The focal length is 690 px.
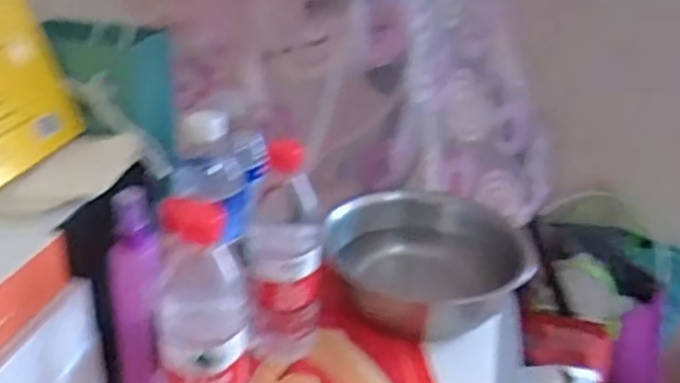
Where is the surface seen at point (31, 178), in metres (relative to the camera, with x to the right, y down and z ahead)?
(-0.237, -0.009, 0.512)

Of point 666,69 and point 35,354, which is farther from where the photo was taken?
point 666,69

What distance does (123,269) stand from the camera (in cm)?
50.0

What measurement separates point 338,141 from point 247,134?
14.1 cm

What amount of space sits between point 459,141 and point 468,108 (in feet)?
0.16

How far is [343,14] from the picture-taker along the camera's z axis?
0.61 metres

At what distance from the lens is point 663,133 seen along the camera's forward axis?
5.028 ft

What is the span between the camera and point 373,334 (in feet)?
2.18

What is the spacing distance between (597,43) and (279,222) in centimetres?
92.9

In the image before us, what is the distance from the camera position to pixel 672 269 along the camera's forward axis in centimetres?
158.2

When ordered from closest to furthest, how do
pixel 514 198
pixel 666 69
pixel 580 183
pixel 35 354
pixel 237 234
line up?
1. pixel 35 354
2. pixel 237 234
3. pixel 514 198
4. pixel 666 69
5. pixel 580 183

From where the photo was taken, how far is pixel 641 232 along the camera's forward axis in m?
1.68

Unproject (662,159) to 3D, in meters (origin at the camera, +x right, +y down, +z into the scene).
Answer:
(0.695, -0.073, 1.578)

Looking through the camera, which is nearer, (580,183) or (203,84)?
(203,84)

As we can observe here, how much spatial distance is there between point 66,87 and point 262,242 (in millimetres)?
221

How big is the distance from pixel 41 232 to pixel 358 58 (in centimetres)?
33.5

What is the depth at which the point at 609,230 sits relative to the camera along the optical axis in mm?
1682

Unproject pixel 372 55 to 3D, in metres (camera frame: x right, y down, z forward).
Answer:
(0.031, -0.132, 0.665)

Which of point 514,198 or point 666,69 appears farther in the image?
point 666,69

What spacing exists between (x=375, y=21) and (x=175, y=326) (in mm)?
326

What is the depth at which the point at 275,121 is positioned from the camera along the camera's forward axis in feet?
2.29

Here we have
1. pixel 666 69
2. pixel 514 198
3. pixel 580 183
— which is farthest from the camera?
pixel 580 183

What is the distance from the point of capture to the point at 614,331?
4.898 ft
